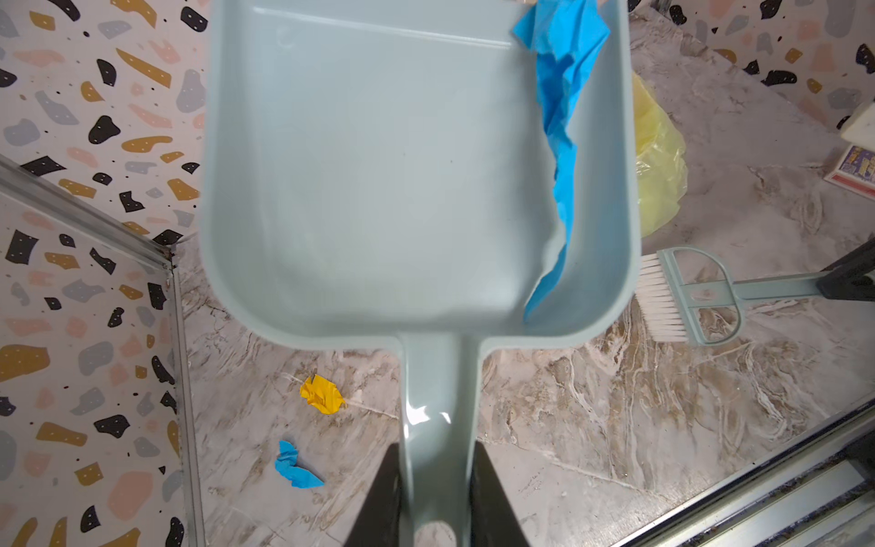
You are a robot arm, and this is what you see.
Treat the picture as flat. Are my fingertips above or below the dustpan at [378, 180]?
below

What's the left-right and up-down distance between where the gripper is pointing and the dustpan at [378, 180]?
left 1.6 centimeters / up 7.2 centimeters

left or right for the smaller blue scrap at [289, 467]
left

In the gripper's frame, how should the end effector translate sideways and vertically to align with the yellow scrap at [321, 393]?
left 15.9 centimeters / down 24.8 centimeters

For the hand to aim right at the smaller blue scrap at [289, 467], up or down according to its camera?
down

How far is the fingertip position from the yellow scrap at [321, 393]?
41.1 centimeters

